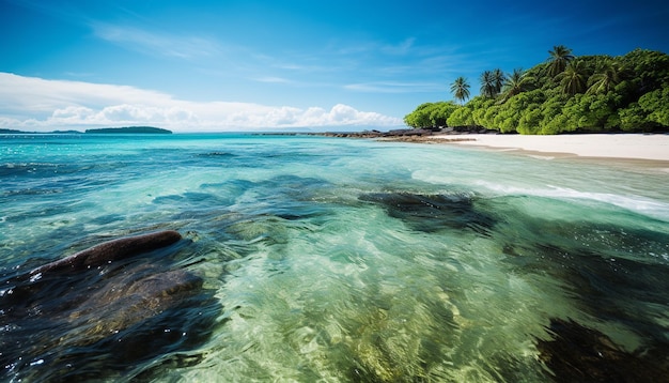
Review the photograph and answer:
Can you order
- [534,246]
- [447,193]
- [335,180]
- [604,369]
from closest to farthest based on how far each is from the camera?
[604,369] < [534,246] < [447,193] < [335,180]

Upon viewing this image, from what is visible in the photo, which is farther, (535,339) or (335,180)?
(335,180)

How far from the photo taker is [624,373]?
2.67m

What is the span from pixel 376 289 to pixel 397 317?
79cm

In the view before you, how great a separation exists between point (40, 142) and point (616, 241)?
92.8 m

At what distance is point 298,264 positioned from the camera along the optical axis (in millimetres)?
5391

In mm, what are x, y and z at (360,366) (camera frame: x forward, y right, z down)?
(2861, 276, 1845)

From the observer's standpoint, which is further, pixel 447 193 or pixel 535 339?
pixel 447 193

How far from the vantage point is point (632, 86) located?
1335 inches

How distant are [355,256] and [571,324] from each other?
3467mm

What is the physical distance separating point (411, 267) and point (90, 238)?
7415mm

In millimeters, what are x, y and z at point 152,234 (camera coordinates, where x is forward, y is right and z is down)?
(5848, -3932, 934)

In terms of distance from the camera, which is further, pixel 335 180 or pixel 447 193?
pixel 335 180

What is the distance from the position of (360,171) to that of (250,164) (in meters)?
10.2

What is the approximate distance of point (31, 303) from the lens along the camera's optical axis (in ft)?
12.5

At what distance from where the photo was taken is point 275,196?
35.4 feet

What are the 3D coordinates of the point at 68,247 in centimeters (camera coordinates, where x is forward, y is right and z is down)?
(586, -575, 121)

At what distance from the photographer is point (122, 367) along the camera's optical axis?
109 inches

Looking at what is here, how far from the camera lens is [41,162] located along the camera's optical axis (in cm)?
2264

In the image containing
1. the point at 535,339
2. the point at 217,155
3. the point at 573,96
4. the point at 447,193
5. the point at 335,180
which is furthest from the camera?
the point at 573,96

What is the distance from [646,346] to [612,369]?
2.53ft

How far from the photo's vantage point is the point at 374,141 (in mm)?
63281

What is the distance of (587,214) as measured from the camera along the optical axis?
7.75 m
